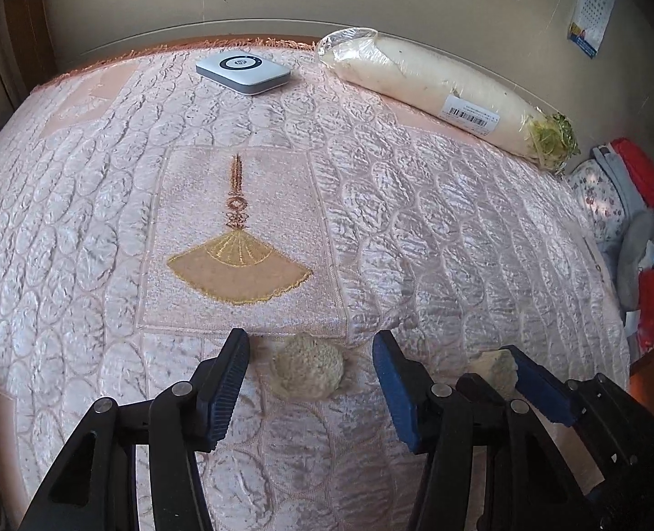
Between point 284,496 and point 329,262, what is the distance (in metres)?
0.121

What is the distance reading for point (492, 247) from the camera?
18.3 cm

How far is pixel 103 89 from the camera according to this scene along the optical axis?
19.5cm

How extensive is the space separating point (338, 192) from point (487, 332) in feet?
0.426

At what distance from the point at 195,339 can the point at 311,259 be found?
73 mm

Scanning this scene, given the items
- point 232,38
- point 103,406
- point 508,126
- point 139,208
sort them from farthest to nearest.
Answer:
point 232,38
point 508,126
point 139,208
point 103,406

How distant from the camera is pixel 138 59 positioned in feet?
0.756

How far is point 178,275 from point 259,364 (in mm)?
62

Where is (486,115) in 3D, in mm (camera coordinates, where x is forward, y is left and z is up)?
(215, -160, 148)

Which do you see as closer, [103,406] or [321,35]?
[103,406]

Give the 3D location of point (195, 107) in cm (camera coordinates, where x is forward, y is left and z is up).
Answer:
(19.4, 11.0, 13.7)

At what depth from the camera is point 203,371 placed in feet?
0.283

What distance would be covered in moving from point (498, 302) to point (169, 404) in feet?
0.619

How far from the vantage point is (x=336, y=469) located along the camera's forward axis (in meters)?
0.103

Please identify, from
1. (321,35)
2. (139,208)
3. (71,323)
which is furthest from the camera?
(321,35)

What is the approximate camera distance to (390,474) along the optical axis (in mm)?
105

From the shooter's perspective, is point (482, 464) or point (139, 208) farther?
point (139, 208)

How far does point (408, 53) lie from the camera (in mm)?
198

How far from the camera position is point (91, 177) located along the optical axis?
14.3cm

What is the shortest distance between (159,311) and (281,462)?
0.303ft

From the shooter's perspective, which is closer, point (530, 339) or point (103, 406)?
point (103, 406)

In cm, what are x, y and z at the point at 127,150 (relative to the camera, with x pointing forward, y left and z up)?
(16.0, 14.9, 8.9)

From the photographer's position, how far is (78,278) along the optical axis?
11.3 centimetres
